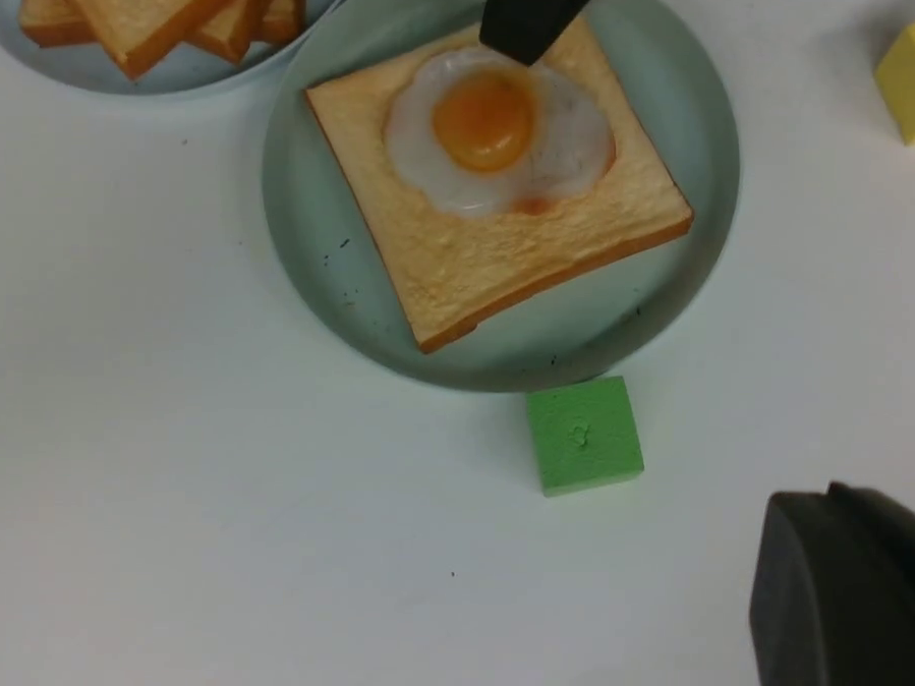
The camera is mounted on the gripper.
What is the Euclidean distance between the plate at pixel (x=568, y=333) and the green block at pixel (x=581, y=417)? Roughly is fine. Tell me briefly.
Close to 2in.
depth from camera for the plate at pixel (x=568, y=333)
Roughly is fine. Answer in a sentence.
The camera is 14in from the plate at pixel (x=568, y=333).
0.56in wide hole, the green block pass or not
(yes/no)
No.
